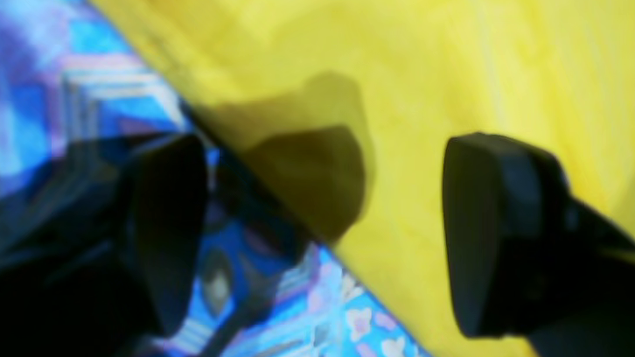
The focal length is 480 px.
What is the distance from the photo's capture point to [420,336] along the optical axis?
0.178m

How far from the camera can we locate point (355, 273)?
0.152 metres

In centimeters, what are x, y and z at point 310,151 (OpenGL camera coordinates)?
(-0.2, 0.7, -13.5)

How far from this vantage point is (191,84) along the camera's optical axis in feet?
0.367

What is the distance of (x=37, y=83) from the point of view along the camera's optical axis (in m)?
0.093

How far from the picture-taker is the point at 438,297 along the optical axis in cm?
18.0

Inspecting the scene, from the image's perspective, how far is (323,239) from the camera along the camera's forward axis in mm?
141

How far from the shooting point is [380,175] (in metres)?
0.152

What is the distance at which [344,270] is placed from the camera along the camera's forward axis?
0.493 feet

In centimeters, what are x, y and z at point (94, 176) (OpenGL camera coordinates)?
(-4.6, 0.0, -10.1)

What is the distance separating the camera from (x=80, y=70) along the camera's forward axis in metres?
0.097
